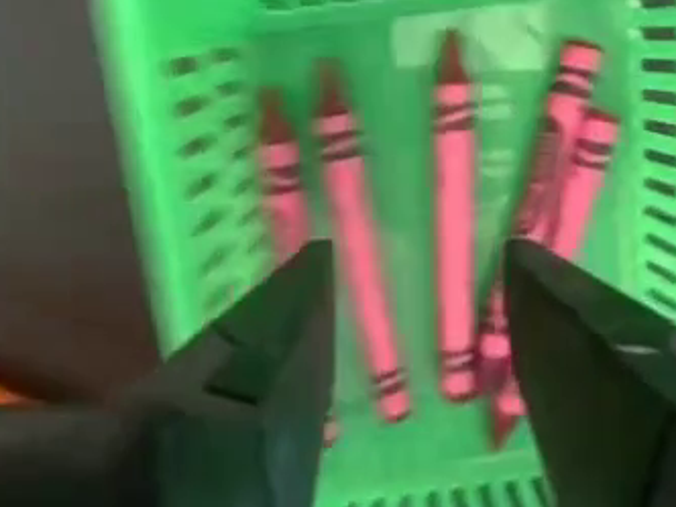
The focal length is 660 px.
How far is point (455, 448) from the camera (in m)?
0.178
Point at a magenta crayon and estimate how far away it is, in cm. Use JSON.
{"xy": [339, 135], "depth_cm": 15.4}
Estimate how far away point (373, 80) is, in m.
0.157
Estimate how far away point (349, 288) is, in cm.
16.6
